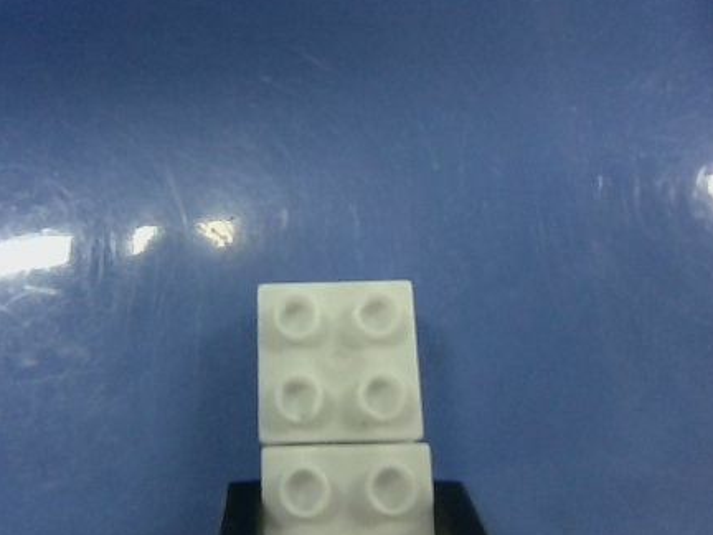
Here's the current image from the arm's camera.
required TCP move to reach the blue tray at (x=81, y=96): Left: 65 millimeters, up: 93 millimeters, forward: 48 millimeters.
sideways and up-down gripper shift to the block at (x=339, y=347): Left: 2 millimeters, up: 39 millimeters.
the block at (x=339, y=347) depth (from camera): 155 millimeters.
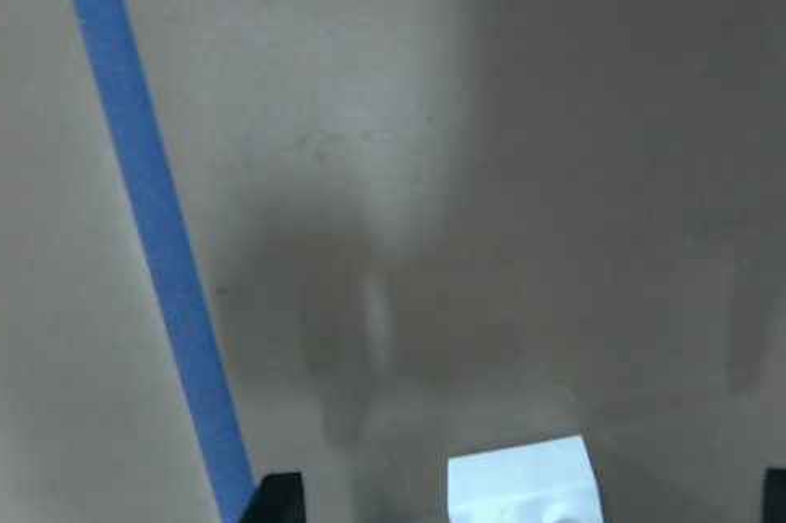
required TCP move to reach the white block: Left: 2 millimeters, down: 9 millimeters, back: 1 millimeter.
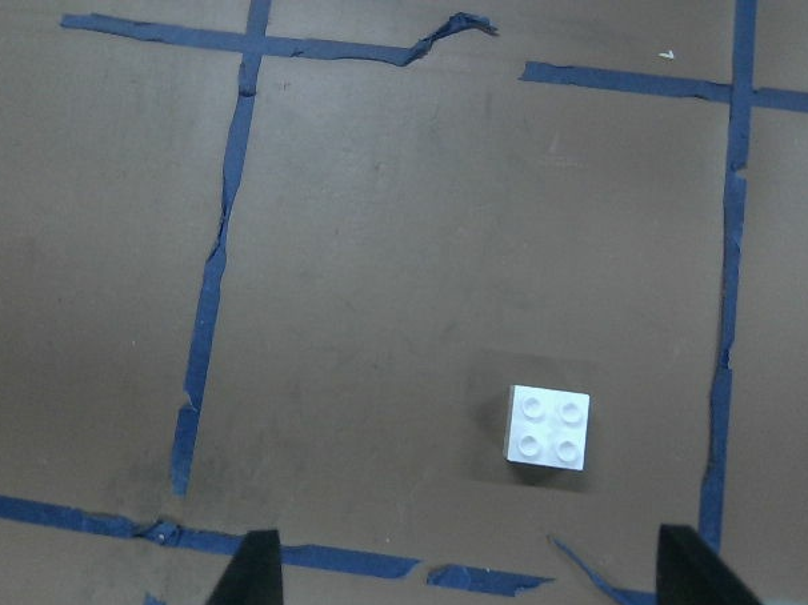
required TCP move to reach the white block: Right: 40 millimeters, up: 2 millimeters, forward: 100 millimeters.
